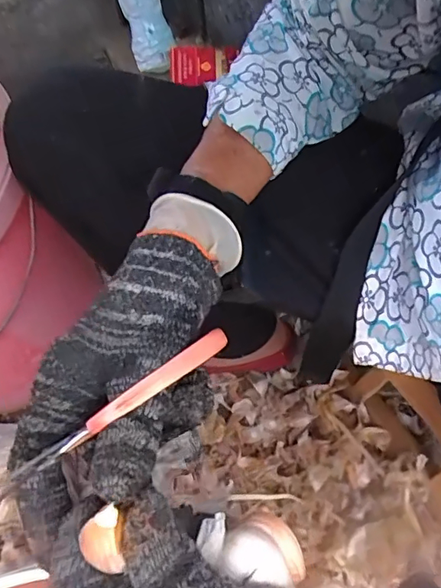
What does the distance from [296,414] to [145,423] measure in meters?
0.46

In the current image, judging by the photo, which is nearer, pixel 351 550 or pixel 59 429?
pixel 59 429

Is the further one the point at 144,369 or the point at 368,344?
the point at 368,344

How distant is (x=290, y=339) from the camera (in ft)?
2.05

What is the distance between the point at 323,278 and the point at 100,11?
28.74 inches

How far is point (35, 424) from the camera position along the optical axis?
0.22m

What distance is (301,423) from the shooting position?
0.64 meters

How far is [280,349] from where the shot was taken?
24.65 inches

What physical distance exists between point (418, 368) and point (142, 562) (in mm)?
221

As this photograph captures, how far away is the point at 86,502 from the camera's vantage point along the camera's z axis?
0.687 feet

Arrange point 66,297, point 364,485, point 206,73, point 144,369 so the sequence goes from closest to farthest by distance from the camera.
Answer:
1. point 144,369
2. point 66,297
3. point 364,485
4. point 206,73

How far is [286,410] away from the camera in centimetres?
65.2

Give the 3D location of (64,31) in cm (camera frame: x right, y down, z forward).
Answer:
(-26.8, -45.0, 79.6)

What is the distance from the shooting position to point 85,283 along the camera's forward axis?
1.880 ft

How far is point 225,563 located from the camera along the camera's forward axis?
19.8cm

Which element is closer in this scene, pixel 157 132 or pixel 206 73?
pixel 157 132

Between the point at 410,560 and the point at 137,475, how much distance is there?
1.639ft

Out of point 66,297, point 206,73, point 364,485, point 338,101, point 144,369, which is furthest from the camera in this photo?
point 206,73

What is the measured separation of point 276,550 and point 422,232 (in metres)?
0.21

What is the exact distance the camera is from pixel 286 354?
0.64 metres

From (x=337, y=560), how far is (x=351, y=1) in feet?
1.83

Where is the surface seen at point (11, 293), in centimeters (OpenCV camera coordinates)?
(-20.7, -0.2, 48.9)

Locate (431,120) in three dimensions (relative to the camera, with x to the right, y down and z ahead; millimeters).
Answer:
(179, -147, 390)
